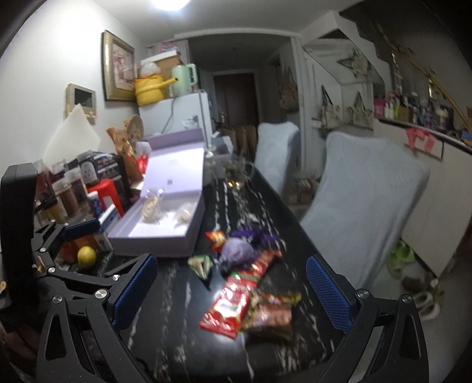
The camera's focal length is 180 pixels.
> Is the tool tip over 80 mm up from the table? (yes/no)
Yes
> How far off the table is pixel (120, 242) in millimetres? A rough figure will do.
41
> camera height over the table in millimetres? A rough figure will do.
276
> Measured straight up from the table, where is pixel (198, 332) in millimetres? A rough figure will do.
0
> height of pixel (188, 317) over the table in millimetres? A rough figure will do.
0
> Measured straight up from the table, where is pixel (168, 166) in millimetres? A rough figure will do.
121
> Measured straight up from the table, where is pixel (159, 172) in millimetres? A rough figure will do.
110
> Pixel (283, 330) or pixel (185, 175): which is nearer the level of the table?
pixel (283, 330)
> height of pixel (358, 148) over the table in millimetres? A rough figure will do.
156
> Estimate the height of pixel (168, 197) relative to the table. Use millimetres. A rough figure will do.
44
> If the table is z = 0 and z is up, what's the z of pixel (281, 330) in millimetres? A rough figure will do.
33
